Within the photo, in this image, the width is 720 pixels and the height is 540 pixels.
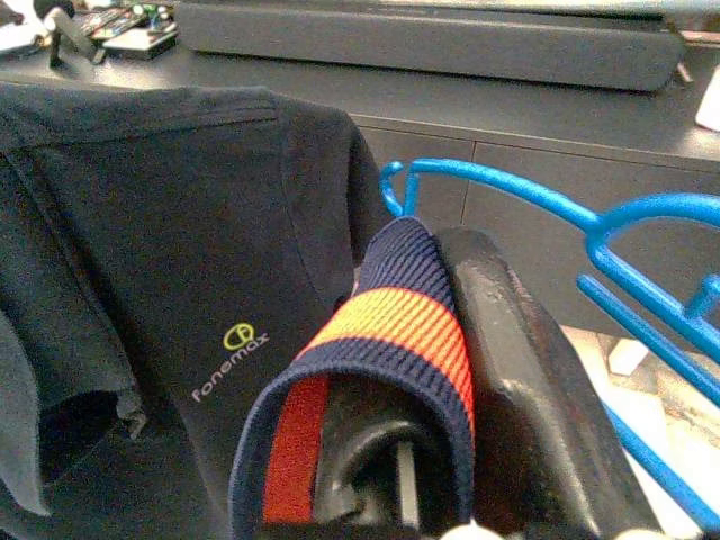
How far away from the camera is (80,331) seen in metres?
0.217

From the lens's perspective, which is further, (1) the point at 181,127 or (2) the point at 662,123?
(2) the point at 662,123

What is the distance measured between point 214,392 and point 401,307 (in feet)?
0.981

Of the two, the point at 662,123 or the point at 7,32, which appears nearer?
the point at 662,123

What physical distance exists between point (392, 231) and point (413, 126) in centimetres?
56.7

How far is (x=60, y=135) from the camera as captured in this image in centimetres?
19.8

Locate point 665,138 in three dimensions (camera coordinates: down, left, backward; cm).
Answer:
(-15.3, -38.0, -56.6)

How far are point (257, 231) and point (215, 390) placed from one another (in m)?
0.123

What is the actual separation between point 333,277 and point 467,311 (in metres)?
0.310

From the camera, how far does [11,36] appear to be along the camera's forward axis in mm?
826

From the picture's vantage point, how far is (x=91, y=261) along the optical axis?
22.2 centimetres

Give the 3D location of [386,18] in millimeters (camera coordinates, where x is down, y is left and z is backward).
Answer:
(-375, -38, -700)

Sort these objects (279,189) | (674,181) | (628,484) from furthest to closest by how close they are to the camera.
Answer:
(674,181), (279,189), (628,484)

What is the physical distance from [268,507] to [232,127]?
231mm

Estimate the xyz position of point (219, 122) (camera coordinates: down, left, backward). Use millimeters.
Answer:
(-78, 79, -254)

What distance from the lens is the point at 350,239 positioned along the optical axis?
38.1cm

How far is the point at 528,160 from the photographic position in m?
0.607

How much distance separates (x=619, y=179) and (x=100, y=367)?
60.7 cm

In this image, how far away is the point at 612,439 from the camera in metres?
0.065

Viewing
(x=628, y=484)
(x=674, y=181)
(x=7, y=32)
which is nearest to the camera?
(x=628, y=484)

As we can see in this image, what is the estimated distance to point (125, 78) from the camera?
2.459ft

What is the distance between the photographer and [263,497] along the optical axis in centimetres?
6.8

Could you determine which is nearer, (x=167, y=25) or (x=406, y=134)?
(x=406, y=134)
